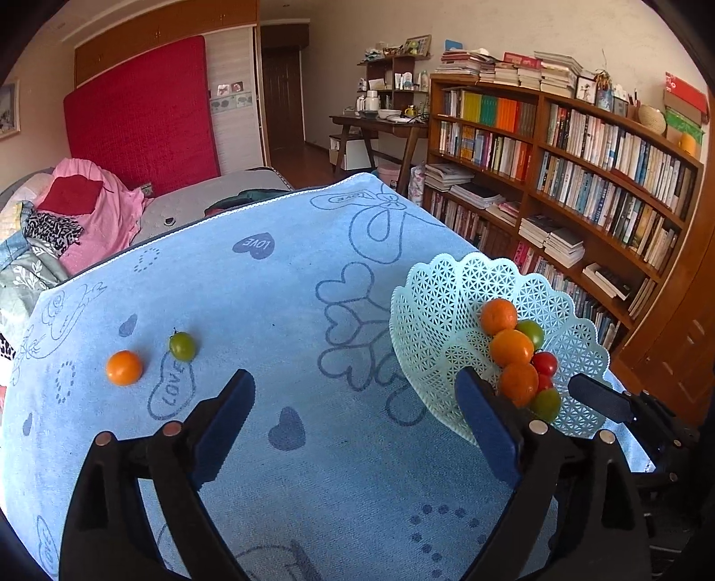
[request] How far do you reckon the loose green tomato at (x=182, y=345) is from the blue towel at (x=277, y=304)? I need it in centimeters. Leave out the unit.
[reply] 11.5
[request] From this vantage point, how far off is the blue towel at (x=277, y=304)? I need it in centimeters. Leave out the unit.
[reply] 29.7
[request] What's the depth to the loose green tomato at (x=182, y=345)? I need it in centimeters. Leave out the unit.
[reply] 22.7
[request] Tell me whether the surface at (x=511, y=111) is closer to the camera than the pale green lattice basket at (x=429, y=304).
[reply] No
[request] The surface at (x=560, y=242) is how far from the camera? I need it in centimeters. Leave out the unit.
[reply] 103.9
